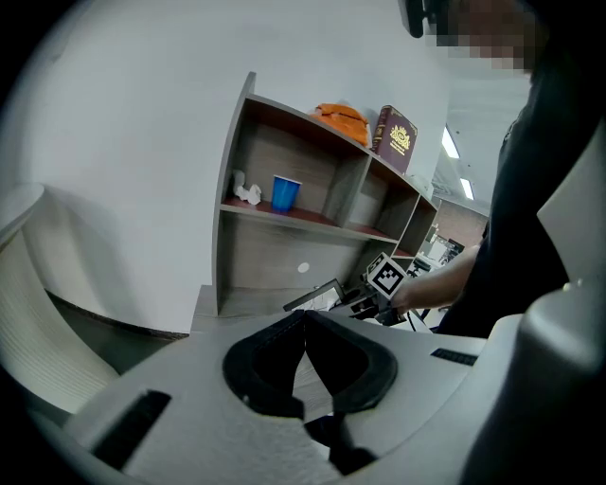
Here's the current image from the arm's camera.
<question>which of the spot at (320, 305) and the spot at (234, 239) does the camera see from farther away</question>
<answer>That's the spot at (234, 239).</answer>
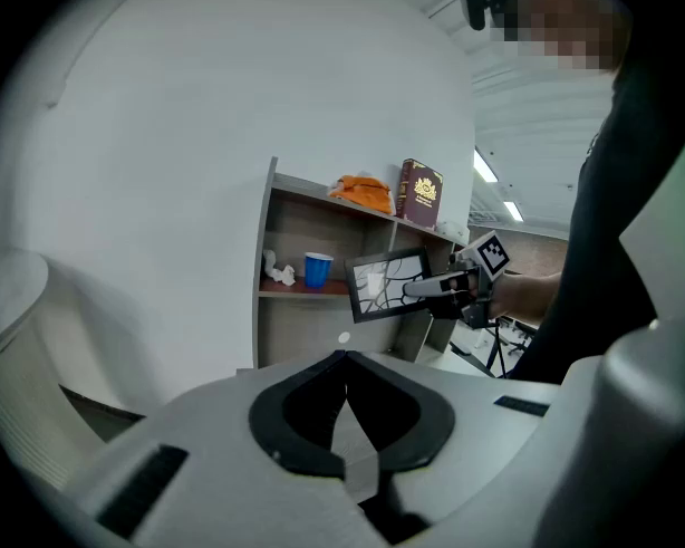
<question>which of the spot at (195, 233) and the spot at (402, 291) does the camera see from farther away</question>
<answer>That's the spot at (195, 233).</answer>
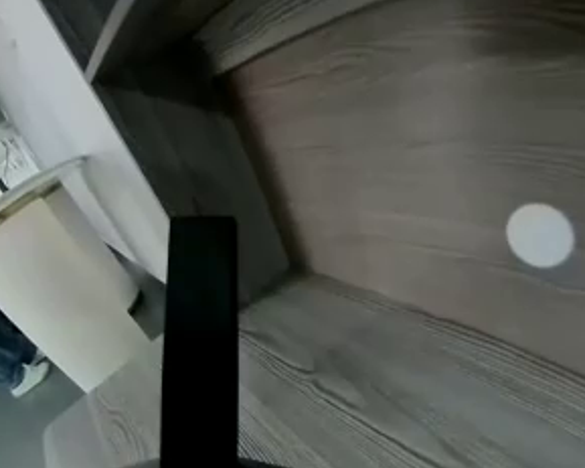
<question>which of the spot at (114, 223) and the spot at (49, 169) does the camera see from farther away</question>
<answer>That's the spot at (114, 223).</answer>
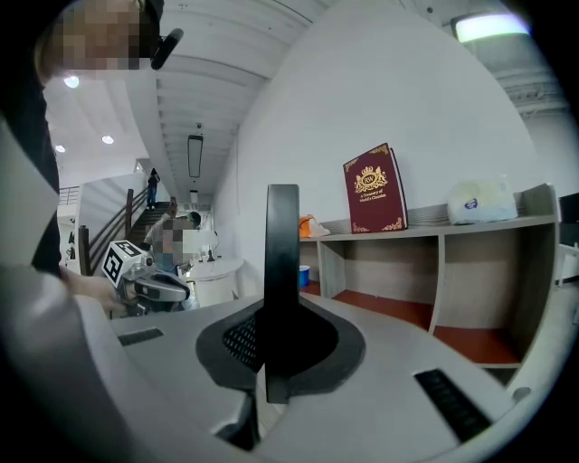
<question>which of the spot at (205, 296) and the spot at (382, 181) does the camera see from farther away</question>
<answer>That's the spot at (205, 296).</answer>
